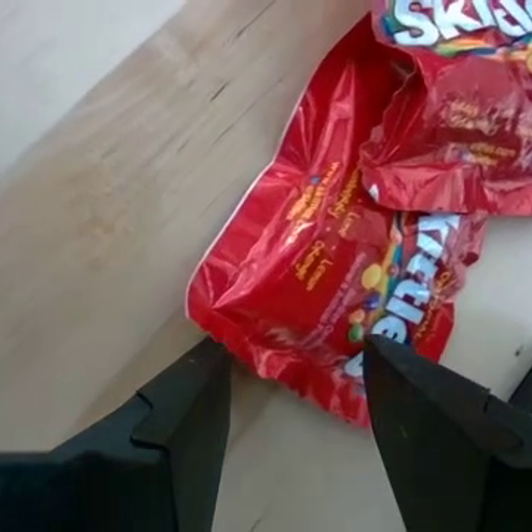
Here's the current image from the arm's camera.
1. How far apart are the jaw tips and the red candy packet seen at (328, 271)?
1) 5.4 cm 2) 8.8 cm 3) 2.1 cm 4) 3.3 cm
3) 2.1 cm
